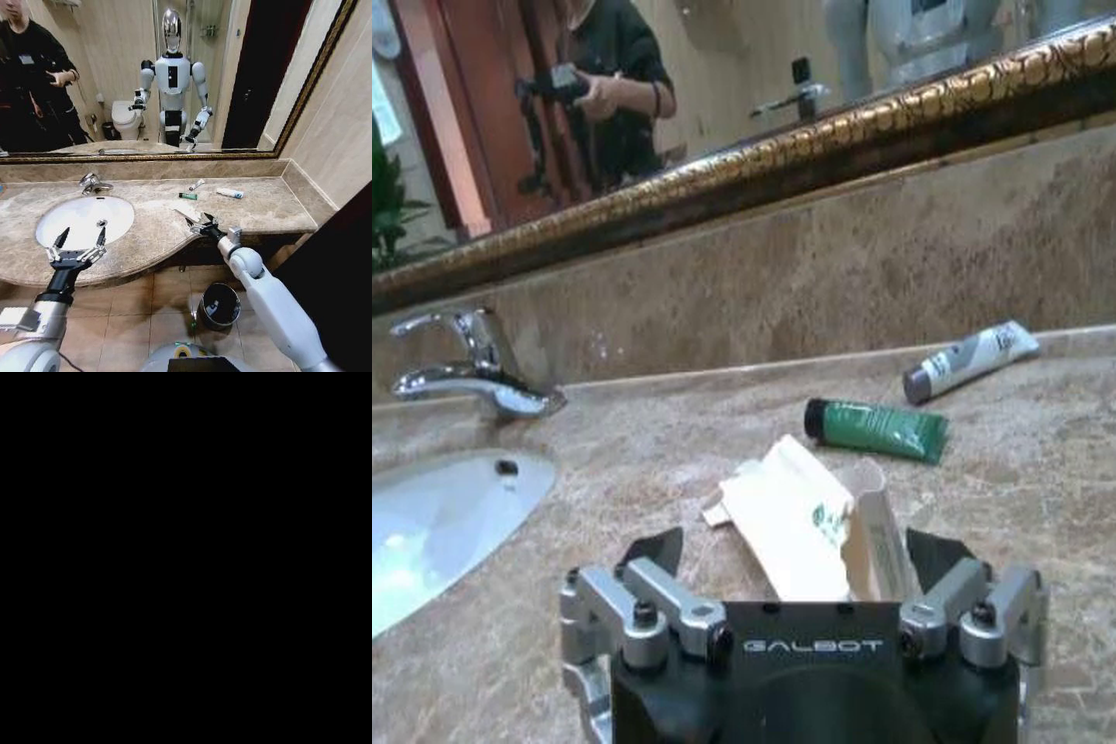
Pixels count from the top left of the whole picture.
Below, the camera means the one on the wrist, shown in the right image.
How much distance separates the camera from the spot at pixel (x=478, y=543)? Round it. 17 in
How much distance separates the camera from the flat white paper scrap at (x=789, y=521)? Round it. 12 in
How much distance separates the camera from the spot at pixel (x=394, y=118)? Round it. 58 in
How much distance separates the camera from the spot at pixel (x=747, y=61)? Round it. 101 in
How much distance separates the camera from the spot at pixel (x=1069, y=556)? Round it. 9 in
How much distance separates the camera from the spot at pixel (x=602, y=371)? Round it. 27 in
